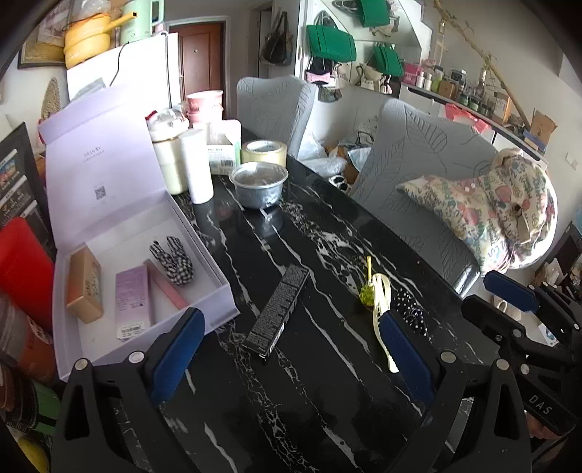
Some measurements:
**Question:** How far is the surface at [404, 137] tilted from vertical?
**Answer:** 24 deg

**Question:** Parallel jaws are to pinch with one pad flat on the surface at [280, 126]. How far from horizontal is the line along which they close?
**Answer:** 17 deg

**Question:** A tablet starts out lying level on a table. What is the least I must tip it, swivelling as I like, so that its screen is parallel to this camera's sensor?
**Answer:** 47 deg

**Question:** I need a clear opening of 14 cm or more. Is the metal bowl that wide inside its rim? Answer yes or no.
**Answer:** no

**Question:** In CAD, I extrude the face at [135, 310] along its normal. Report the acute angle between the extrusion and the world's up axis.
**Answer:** 7 deg

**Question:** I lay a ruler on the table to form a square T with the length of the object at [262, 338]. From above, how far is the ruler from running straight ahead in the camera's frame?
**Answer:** 65 deg

